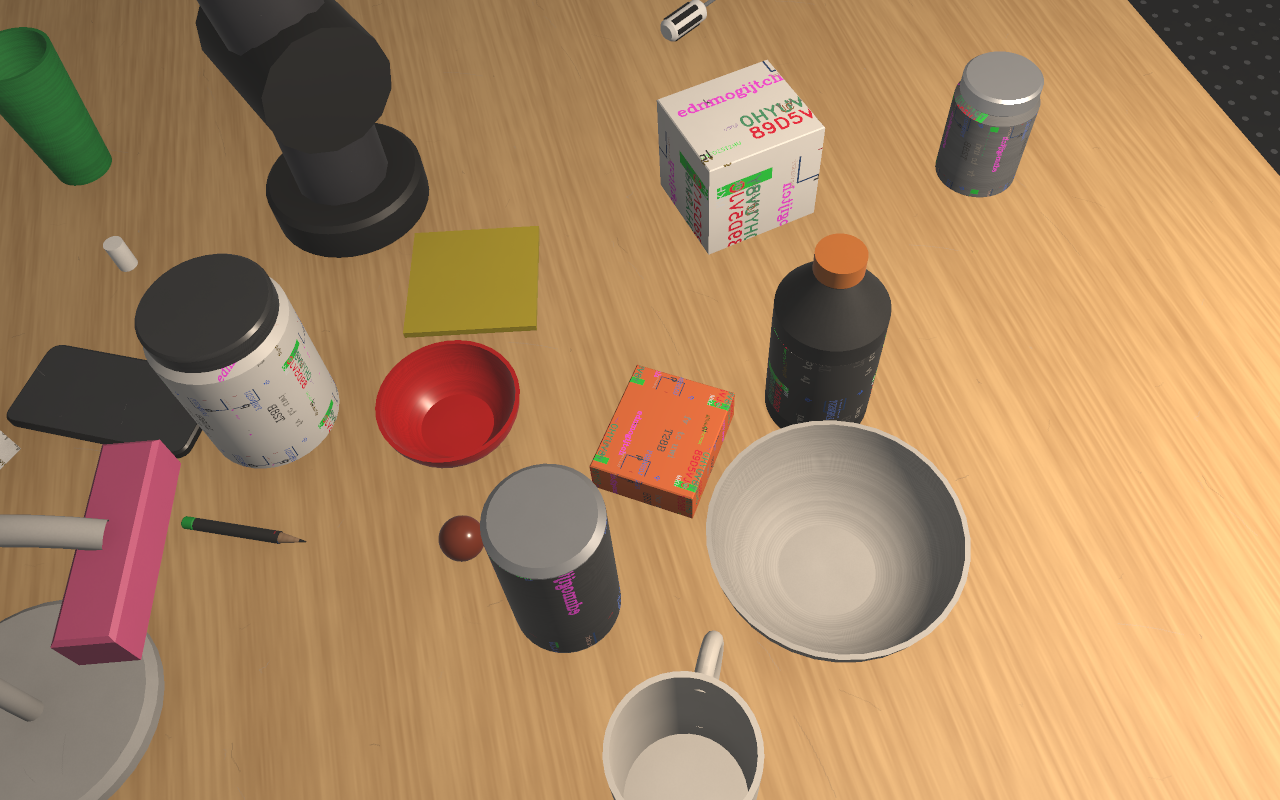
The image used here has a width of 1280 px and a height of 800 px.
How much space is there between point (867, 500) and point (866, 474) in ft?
0.06

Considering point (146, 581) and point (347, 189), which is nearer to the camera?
point (146, 581)

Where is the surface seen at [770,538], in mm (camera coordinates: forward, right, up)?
(631, 82, -87)

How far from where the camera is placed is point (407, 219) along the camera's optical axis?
782 millimetres

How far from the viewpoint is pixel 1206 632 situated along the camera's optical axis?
59.1 cm

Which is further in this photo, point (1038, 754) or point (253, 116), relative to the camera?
point (253, 116)

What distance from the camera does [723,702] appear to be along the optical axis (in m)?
0.50

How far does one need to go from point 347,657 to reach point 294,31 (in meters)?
0.39

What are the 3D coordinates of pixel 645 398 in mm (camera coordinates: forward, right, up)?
(665, 4, 1)

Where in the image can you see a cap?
(120,253)

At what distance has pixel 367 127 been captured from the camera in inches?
27.91

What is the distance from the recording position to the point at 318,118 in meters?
0.68

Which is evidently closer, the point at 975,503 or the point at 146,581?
the point at 146,581

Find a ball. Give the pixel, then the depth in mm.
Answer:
[461,538], 618 mm

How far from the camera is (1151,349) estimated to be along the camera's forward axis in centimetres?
70.0

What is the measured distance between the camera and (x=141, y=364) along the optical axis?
727 millimetres

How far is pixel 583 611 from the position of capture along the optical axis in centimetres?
55.4

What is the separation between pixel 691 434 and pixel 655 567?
0.09 metres

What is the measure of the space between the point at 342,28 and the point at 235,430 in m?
0.27
